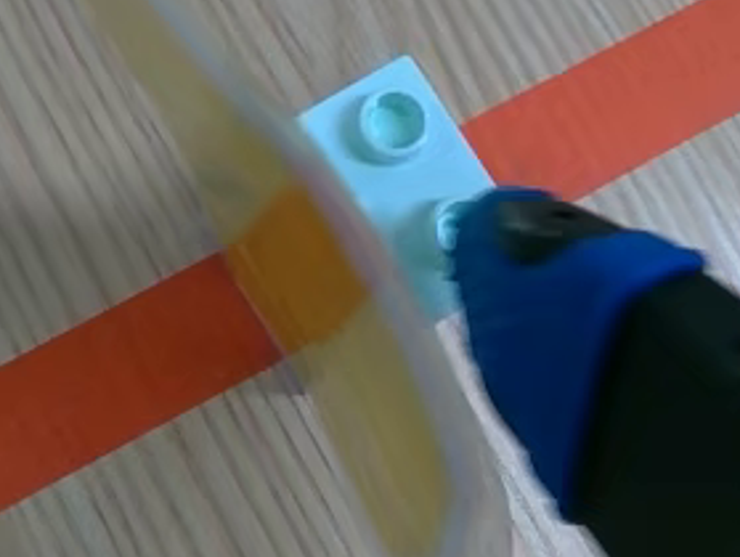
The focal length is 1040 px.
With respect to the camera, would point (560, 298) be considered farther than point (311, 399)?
No

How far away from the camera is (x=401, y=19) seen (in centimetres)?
17.7

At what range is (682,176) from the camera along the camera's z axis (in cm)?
17.9

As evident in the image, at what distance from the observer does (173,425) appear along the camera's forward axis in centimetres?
16.3

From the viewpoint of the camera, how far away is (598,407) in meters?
0.11

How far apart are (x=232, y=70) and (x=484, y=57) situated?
0.141 feet

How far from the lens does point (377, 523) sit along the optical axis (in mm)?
165

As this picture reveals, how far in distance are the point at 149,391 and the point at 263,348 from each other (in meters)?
0.02

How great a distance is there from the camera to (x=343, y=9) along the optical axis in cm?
17.6

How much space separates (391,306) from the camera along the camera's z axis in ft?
0.56

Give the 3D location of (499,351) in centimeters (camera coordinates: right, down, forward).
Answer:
(1.5, 0.8, 12.4)

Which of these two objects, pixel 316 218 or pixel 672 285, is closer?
pixel 672 285

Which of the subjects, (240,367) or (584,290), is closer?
(584,290)

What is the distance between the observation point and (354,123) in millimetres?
173

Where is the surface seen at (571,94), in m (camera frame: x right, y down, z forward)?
(0.034, -0.031, 0.179)

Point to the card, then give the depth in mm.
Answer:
(277, 255), 168 mm

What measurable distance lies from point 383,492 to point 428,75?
0.07 m
